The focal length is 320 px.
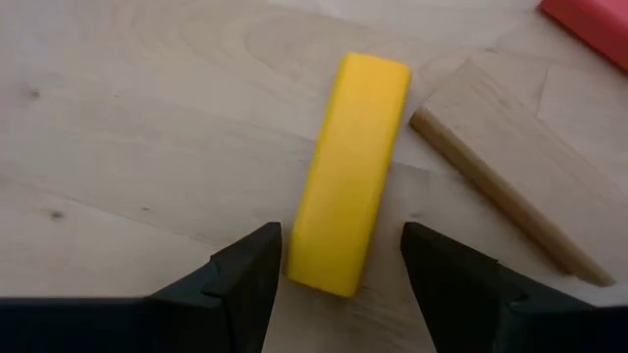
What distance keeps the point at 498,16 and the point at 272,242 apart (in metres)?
0.107

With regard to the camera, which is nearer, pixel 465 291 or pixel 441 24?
pixel 465 291

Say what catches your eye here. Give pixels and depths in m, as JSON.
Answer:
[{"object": "yellow block", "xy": [350, 171], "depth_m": 0.094}, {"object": "tan block", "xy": [500, 191], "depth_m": 0.093}, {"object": "red block", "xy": [589, 23], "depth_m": 0.099}]

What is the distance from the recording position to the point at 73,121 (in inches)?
4.73

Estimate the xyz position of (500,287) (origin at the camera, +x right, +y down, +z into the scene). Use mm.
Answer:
(37, 22, 62)

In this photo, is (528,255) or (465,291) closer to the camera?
(465,291)

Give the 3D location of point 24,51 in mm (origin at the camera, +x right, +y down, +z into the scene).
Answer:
(-116, -50, 125)

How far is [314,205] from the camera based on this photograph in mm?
94

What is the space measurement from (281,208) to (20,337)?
3.06 inches

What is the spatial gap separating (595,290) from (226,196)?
12.3 cm

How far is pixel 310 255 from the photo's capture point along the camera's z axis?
93 mm

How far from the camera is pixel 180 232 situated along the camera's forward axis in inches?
4.41

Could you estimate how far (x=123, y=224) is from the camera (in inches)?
4.50

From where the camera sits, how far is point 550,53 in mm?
105

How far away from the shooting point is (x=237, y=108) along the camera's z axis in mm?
114

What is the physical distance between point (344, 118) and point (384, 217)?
36 mm

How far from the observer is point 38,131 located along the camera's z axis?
12.1cm

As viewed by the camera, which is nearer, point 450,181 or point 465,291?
point 465,291
